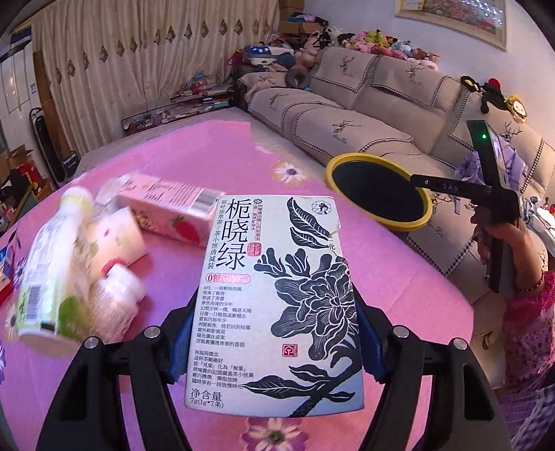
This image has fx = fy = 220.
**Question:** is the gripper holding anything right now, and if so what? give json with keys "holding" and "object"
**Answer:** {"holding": true, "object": "white box with black flower drawings and chinese writing"}

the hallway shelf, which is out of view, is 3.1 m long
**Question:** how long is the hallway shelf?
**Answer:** the hallway shelf is 3.1 m long.

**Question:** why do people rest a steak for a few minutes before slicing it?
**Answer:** resting lets the juices settle back into the meat so fewer run out when it's cut.

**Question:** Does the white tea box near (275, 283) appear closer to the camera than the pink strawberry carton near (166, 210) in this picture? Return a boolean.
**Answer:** true

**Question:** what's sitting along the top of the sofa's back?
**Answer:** a row of colourful soft toys is sitting on top of the sofa's back.

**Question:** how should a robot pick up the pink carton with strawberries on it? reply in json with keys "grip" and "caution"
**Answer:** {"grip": "close on the two long sides near the middle", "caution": "squeeze gently so the carton doesn't get crushed"}

